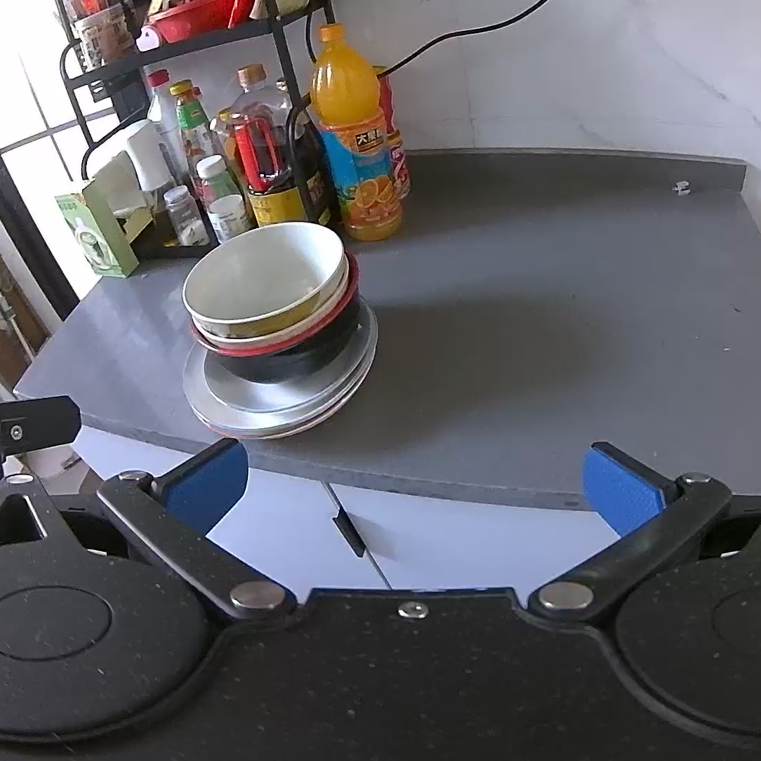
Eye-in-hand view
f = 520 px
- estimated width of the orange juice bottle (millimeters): 79
